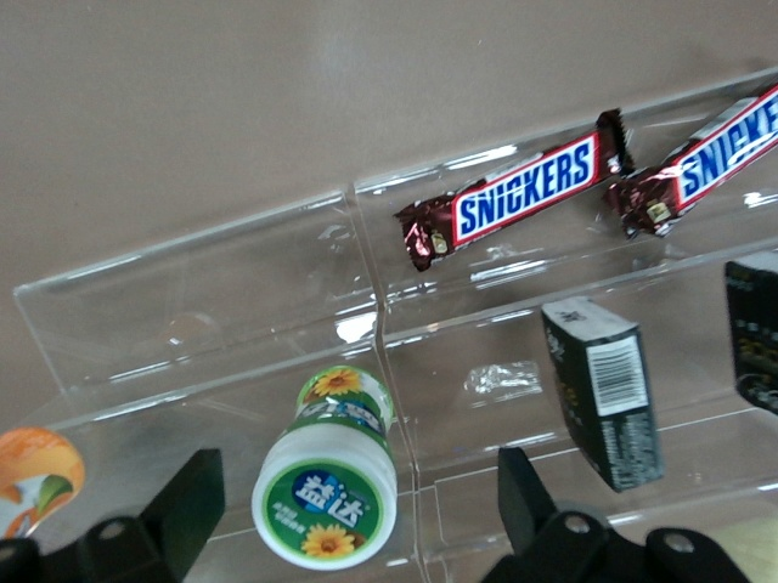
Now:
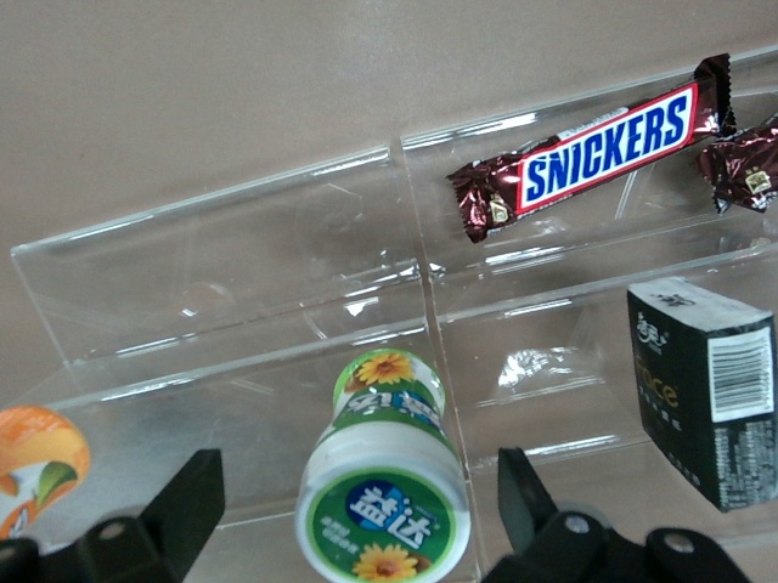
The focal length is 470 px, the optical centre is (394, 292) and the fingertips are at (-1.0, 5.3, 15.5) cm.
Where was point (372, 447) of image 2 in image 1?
[312, 443]
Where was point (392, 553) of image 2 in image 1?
[332, 531]
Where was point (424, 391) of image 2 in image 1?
[370, 401]
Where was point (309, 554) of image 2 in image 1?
[265, 535]
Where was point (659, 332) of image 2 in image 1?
[559, 343]
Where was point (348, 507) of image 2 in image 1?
[294, 493]
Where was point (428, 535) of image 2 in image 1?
[361, 515]
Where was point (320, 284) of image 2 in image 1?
[290, 312]
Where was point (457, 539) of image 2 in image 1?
[385, 518]
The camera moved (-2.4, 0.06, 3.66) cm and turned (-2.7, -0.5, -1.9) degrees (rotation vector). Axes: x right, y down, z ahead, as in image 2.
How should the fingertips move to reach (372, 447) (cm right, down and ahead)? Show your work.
Match in image 1: (312, 443)
Lens distortion: small
With the camera's turn undone = (312, 443) rotated by (2.7, 0.5, 1.9) degrees = (313, 416)
Shift in x = 313 - 372 = -59 px
Pixels from centre = 313 - 394 = -81 px
Depth = (focal length * move right - pixels from centre * move ahead) / shift = (470 * (-2.4) - (-81) * 3.66) / (-59) = (-1128 - (-296.46)) / (-59) = -831.54 / (-59) = 14.1 cm
Right of the camera = (x - centre x) * depth / focal length = (372 - 394) * 14.1 / 470 = -0.7 cm
Down from the camera = (y - centre y) * depth / focal length = (447 - 292) * 14.1 / 470 = 4.7 cm
From the fingertips = (right, down, depth) - fingertips = (-0.7, 4.7, 14.1) - (-1.0, 5.3, 15.5) = (0.3, -0.6, -1.4) cm
Would the fingertips close on that exact spot? yes
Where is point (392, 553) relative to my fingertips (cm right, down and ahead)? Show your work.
Match in image 1: (332, 531)
Lens distortion: small
With the camera's turn undone = (332, 531) rotated by (2.7, 0.5, 1.9) degrees = (330, 501)
Shift in x = 330 - 392 = -62 px
Pixels from centre = 330 - 394 = -64 px
Depth = (focal length * move right - pixels from centre * move ahead) / shift = (470 * (-2.4) - (-64) * 3.66) / (-62) = (-1128 - (-234.24)) / (-62) = -893.76 / (-62) = 14.4 cm
Right of the camera = (x - centre x) * depth / focal length = (392 - 394) * 14.4 / 470 = -0.1 cm
Down from the camera = (y - centre y) * depth / focal length = (553 - 292) * 14.4 / 470 = 8.0 cm
From the fingertips = (right, down, depth) - fingertips = (-0.1, 8.0, 14.4) - (-1.0, 5.3, 15.5) = (0.9, 2.7, -1.1) cm
Would the fingertips close on that exact spot? no
